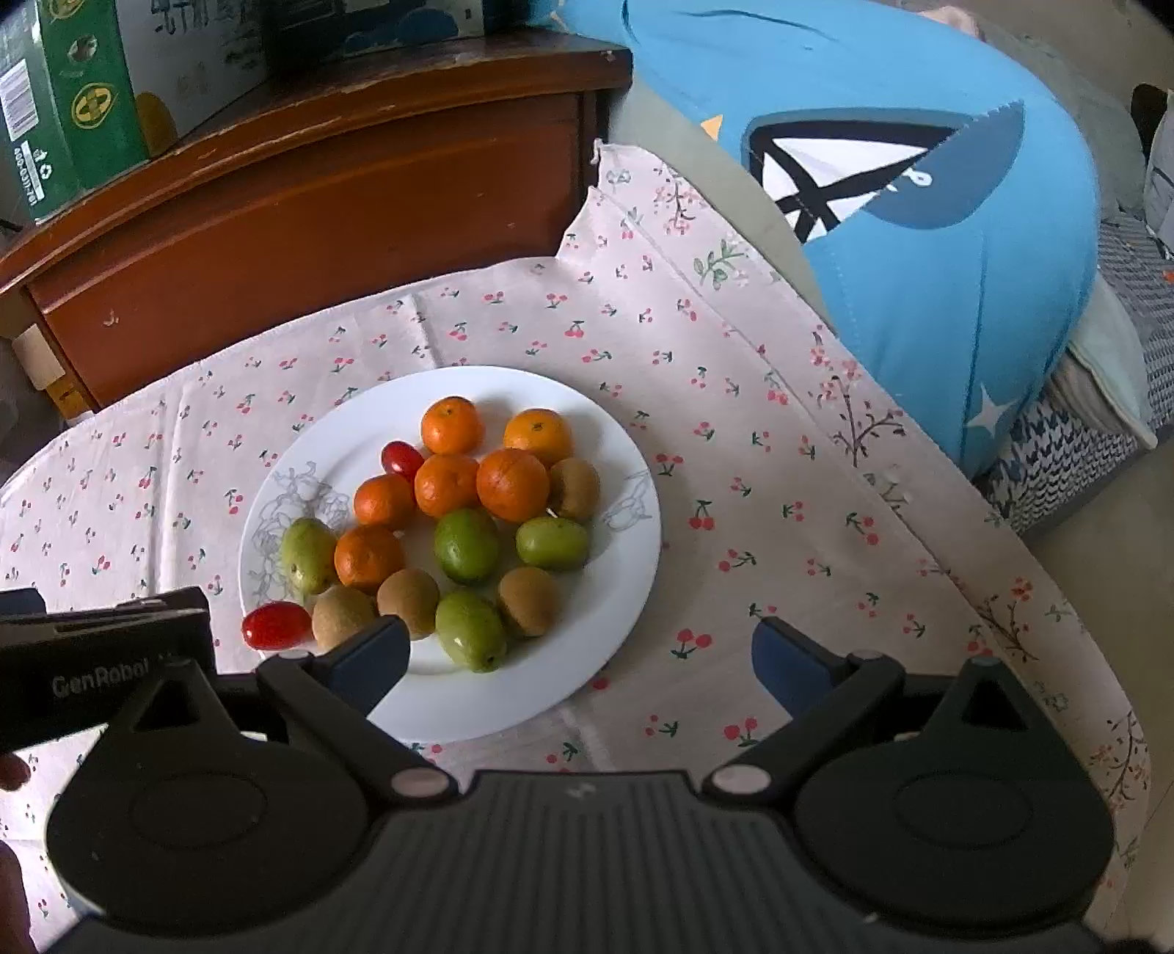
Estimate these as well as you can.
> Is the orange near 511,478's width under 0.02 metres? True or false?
False
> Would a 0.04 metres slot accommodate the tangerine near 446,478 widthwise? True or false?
True
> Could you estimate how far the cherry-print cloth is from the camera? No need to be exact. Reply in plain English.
The cherry-print cloth sits about 0.25 metres away.
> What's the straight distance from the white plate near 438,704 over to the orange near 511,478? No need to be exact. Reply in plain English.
Close to 0.10 metres.
